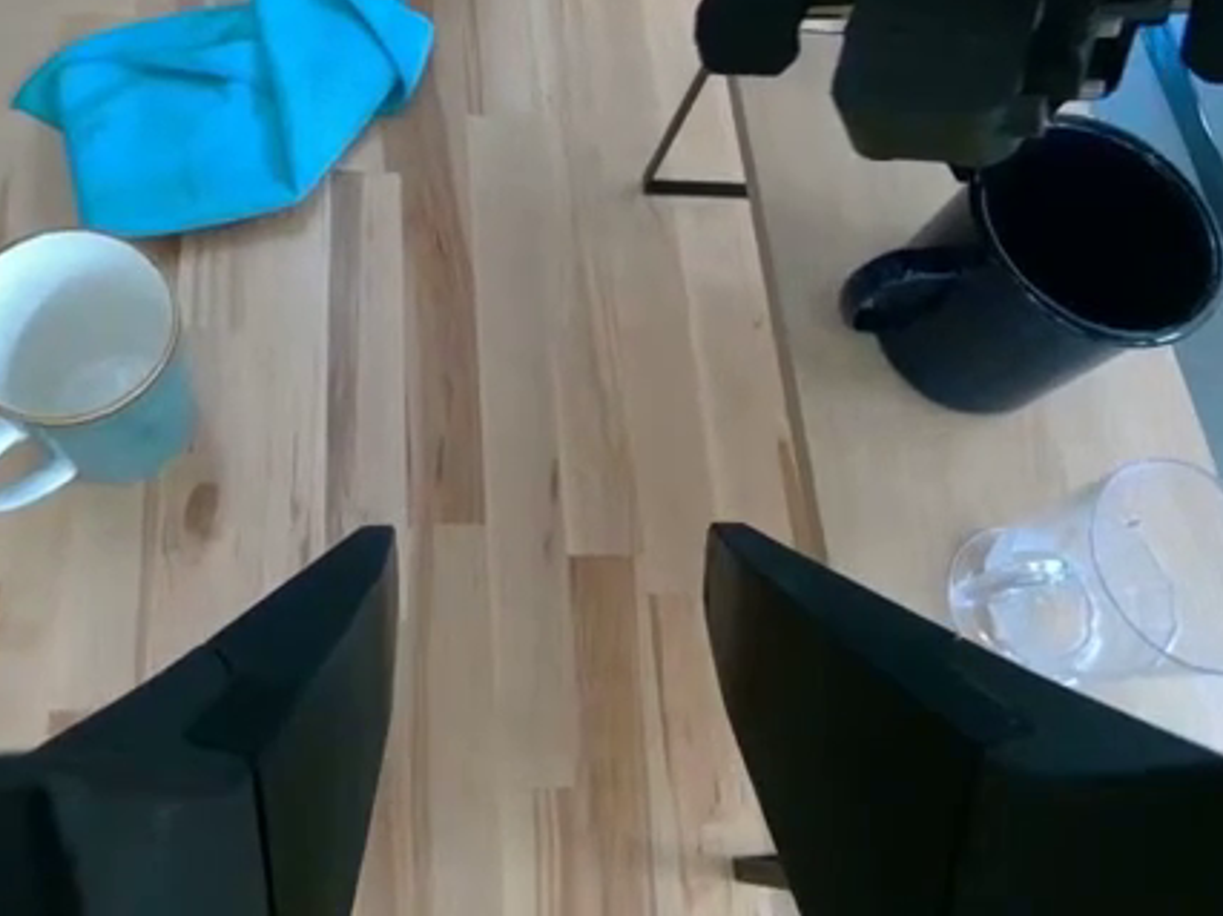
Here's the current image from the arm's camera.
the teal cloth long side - 24.4 centimetres.
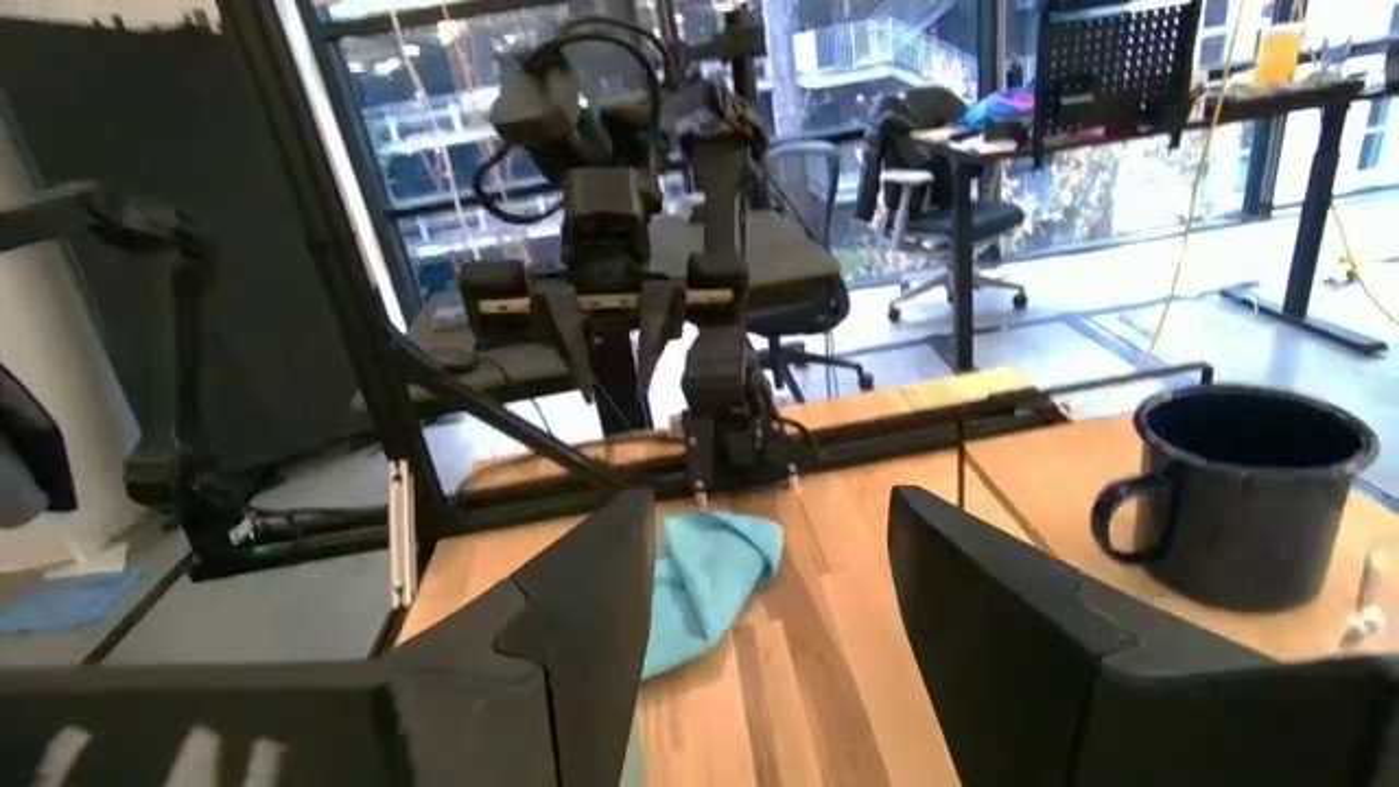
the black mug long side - 12.7 centimetres.
